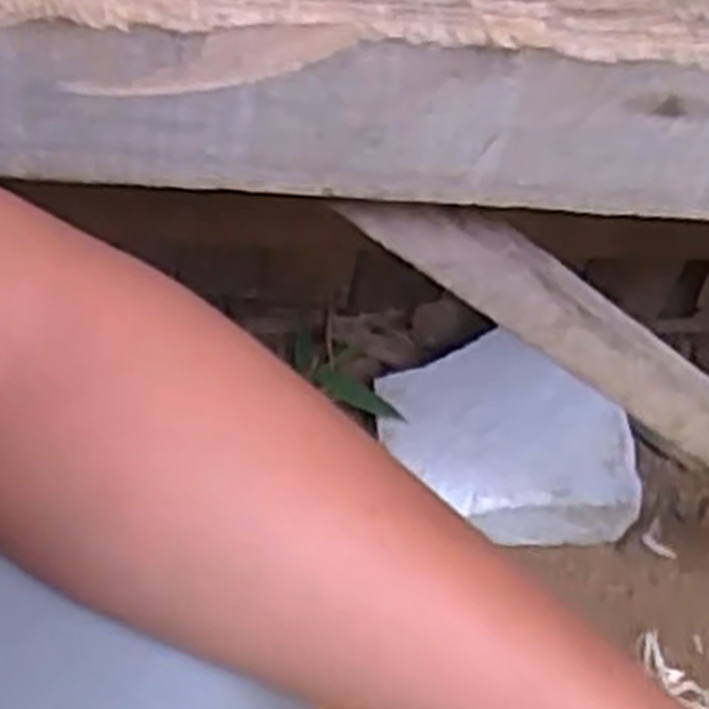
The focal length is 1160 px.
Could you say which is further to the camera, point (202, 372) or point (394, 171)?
point (394, 171)

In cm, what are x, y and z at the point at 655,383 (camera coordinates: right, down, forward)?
(14.2, 1.3, 58.4)

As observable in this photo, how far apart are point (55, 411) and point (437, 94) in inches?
6.84

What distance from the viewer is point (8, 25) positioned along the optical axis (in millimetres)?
364

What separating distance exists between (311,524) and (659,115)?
0.199m

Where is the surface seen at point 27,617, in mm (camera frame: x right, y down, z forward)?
(-100, 80, 345)

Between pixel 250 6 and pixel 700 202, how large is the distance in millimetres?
185

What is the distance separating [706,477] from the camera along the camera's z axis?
3.385 feet

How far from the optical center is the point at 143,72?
1.254ft

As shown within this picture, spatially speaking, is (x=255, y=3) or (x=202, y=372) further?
(x=255, y=3)

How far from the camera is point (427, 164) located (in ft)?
1.394

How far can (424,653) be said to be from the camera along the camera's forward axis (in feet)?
1.024

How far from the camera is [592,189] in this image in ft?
1.446

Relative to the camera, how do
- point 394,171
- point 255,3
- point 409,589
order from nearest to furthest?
point 409,589 → point 255,3 → point 394,171

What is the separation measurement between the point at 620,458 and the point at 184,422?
71.0 centimetres

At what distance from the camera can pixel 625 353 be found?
568 millimetres

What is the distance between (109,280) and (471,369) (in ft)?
2.301

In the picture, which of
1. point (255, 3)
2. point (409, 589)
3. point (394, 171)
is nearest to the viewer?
point (409, 589)

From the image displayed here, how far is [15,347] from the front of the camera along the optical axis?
0.314m

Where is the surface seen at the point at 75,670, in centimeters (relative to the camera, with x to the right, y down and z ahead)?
(-8.4, 9.5, 34.5)

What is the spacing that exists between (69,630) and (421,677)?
4.25 inches

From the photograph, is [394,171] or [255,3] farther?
[394,171]

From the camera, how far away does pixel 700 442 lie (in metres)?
0.626
